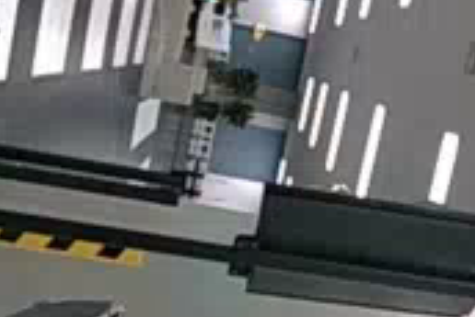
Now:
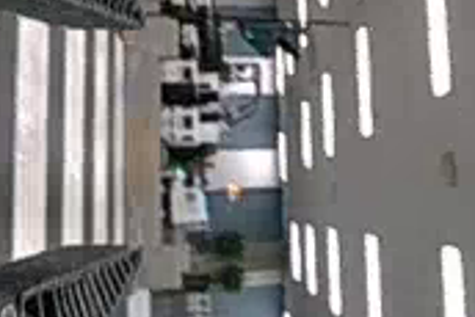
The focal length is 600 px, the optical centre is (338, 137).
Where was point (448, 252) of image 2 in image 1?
[449, 139]
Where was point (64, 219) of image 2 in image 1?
[92, 12]
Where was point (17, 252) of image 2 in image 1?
[44, 27]
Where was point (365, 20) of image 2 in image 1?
out of view
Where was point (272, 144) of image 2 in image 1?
out of view
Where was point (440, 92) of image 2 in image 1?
out of view
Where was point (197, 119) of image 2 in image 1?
out of view
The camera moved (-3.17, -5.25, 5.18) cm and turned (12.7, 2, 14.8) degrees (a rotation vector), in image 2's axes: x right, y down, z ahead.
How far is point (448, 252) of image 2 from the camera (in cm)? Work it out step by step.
Same point in image 1: (449, 139)
Lens distortion: small
Corrected for the turn = (449, 139) rotated by (-12.7, -2, -14.8) degrees = (444, 246)
Parallax in y = 246 − 252 = -6 px, too small to triangulate
Depth by eye ≈ 445.2 cm
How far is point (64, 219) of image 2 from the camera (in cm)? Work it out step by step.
Same point in image 1: (92, 12)
Lens distortion: small
Corrected for the turn = (92, 12) rotated by (-12.7, -2, -14.8) degrees = (63, 214)
Parallax in y = 214 − 219 = -5 px, too small to triangulate
Depth by eye ≈ 376.9 cm
